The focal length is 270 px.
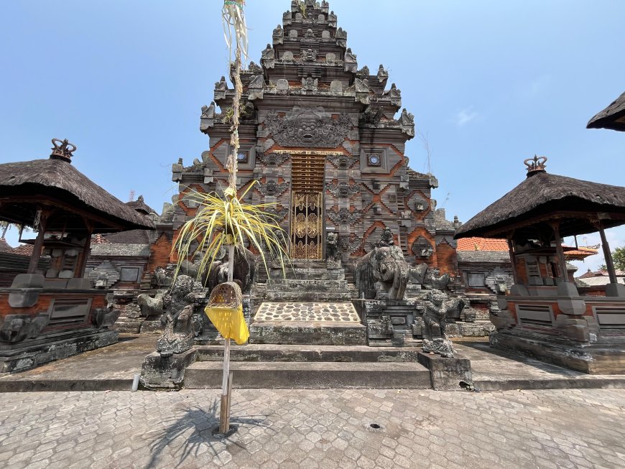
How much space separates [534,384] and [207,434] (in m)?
5.85

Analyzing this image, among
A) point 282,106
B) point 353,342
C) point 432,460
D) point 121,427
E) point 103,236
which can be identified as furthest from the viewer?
point 103,236

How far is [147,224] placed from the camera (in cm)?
970

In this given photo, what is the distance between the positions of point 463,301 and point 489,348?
2744mm

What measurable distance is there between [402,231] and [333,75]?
30.9 ft

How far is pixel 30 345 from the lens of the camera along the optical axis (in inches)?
243

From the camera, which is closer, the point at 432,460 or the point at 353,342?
the point at 432,460

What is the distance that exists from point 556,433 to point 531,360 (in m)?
4.38

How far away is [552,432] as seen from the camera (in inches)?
140

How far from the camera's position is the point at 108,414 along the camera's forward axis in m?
3.87

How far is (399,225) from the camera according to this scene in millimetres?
12625

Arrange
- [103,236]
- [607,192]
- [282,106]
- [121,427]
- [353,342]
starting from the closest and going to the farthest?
[121,427]
[353,342]
[607,192]
[282,106]
[103,236]

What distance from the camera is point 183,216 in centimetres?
1272

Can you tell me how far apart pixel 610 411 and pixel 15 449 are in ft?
27.4

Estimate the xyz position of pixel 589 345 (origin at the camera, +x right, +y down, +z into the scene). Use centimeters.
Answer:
(657, 264, 634)

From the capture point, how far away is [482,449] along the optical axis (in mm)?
3129

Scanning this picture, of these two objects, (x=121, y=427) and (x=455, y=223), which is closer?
(x=121, y=427)

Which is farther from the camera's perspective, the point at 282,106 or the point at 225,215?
the point at 282,106

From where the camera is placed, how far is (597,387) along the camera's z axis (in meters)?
5.38

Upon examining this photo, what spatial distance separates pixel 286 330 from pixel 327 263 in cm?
408

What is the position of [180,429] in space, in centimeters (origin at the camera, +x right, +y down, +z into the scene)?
(-167, 248, 339)

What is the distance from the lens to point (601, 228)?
7.82 metres

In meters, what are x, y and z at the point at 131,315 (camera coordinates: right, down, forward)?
(-7.47, 3.34, 11.00)
